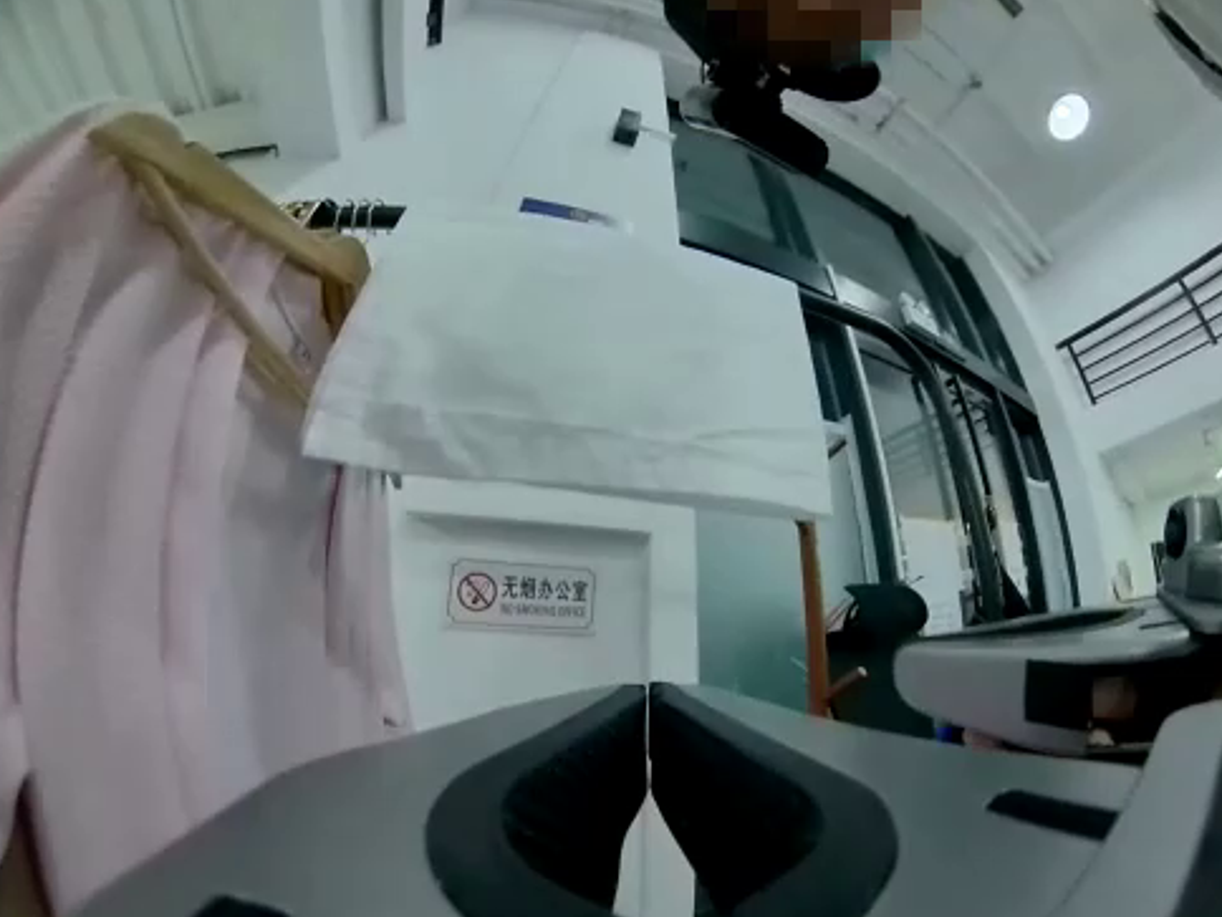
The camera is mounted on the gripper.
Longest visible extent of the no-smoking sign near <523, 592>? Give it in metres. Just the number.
0.247

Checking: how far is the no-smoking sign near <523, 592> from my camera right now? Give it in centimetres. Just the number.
62.7

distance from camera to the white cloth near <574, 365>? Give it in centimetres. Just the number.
27.6

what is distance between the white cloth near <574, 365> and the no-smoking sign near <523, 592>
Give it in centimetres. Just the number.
46.3

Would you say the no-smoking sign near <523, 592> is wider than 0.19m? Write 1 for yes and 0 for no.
0

